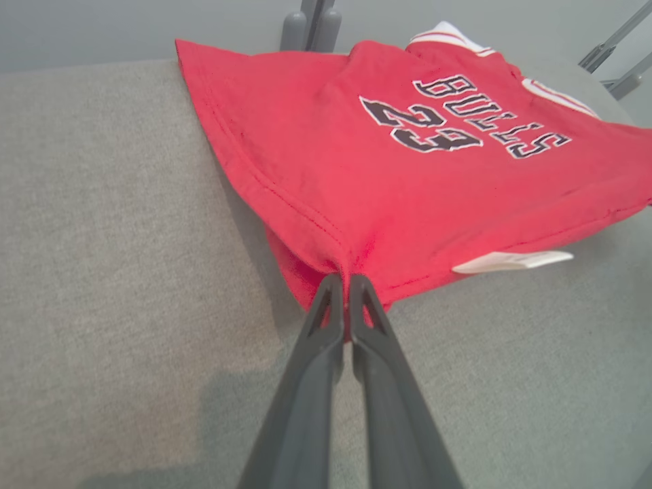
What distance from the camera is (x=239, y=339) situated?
0.194m

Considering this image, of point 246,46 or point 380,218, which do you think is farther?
point 246,46

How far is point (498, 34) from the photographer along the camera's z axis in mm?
786

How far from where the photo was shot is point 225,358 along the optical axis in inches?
7.39

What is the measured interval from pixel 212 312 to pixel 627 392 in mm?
359

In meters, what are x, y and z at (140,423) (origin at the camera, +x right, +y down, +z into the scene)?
(-0.092, 0.089, 0.167)

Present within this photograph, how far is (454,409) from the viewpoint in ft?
0.691

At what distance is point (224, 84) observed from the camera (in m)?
0.277

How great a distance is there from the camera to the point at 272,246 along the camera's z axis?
0.717 ft

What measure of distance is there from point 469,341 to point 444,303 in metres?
0.033

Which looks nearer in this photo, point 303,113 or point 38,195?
point 38,195

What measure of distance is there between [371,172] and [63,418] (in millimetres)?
221

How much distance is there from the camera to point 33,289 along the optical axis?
18.2cm

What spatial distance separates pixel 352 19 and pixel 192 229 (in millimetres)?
597

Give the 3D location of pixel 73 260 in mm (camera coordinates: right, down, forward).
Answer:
(-140, 9, 193)

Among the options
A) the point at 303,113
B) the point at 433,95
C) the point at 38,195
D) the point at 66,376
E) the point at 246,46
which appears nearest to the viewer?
the point at 66,376

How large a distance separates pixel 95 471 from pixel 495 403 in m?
0.238

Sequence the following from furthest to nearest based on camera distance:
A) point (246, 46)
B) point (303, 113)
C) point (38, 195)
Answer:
point (246, 46) > point (303, 113) > point (38, 195)

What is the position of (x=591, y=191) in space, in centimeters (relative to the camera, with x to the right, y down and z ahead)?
(18.2, -3.7, 21.2)

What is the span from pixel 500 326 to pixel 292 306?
162mm

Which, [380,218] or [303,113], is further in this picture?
[303,113]

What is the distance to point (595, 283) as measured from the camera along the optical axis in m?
0.297

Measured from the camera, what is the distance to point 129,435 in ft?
0.537
